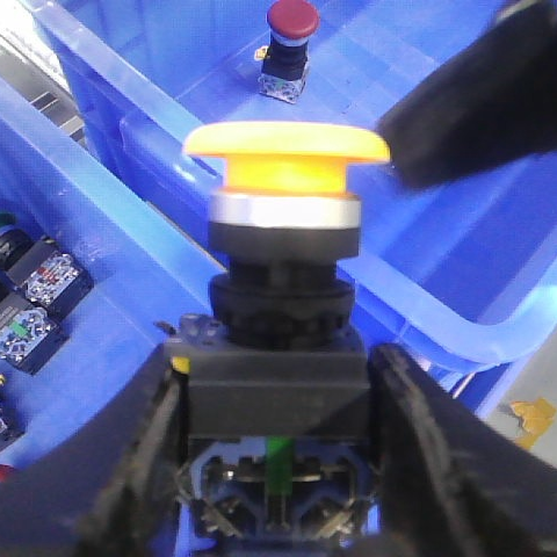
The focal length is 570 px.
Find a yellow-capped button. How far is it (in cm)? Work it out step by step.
Pixel: (275, 157)
Endpoints: (225, 158), (389, 158)
Apparent span = 389 − 225 = 164 px
True span ≈ 2.9 cm
Depth = focal length × true span ÷ apparent span = 570 × 2.9 ÷ 164 = 10.1 cm
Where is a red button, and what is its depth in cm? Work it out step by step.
Pixel: (303, 22)
Endpoints: (267, 19), (318, 19)
Apparent span = 318 − 267 = 51 px
True span ≈ 3.7 cm
Depth = focal length × true span ÷ apparent span = 570 × 3.7 ÷ 51 = 41.4 cm
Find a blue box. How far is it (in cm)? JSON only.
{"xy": [471, 267], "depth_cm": 42.0}
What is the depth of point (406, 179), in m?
0.15
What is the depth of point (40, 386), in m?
0.36
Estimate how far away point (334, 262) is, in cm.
10.4
